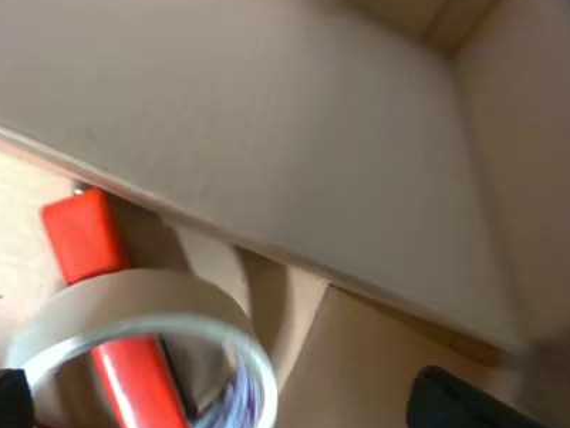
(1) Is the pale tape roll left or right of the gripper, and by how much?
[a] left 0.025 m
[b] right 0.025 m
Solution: [a]
